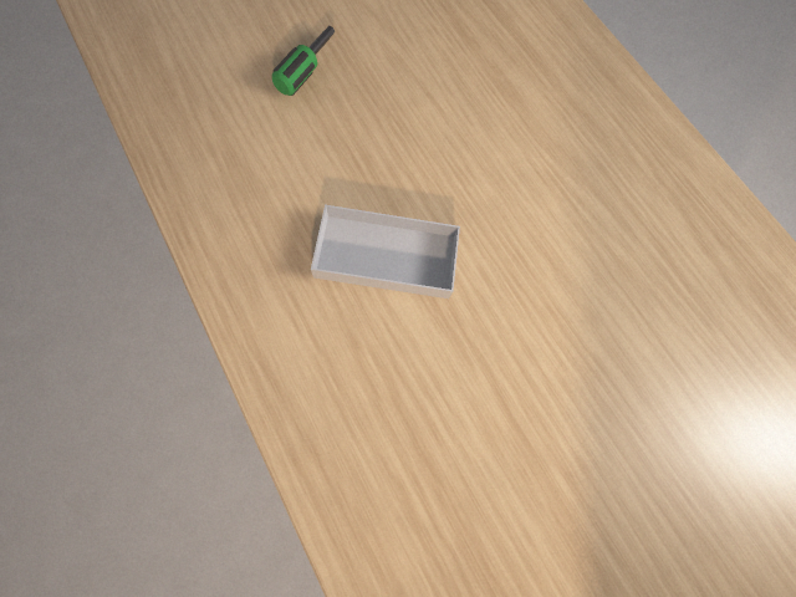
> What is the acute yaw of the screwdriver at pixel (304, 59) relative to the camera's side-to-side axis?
59 deg
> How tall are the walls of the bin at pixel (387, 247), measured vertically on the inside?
2 cm
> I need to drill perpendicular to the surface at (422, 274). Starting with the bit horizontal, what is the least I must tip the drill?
90 deg
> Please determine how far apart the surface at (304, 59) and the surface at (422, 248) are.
24 cm
